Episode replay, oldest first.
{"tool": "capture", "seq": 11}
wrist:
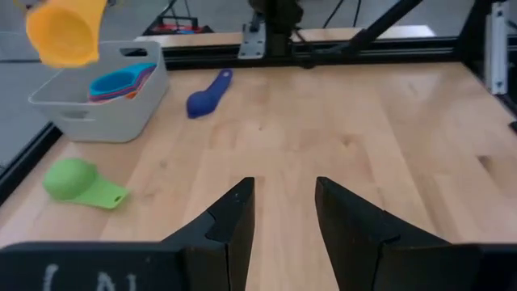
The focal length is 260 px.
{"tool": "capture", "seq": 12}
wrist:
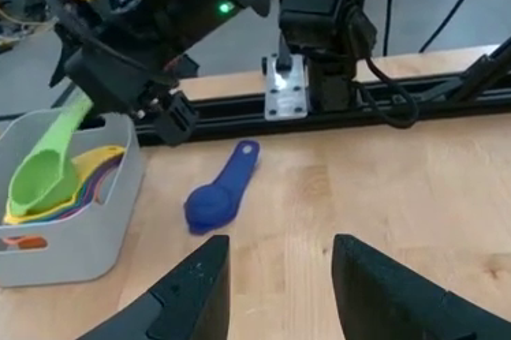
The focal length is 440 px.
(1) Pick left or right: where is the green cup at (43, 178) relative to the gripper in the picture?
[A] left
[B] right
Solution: A
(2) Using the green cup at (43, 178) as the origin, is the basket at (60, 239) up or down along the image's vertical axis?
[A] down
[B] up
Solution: A
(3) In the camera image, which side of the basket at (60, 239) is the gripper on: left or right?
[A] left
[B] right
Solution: B
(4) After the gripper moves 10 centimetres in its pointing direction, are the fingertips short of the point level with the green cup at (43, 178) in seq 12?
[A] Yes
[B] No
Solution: A
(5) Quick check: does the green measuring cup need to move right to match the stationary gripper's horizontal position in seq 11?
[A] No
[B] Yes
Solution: B
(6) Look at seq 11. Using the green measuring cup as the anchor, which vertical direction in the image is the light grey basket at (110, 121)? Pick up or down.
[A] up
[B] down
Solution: A
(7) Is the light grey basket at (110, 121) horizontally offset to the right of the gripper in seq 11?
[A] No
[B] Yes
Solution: A
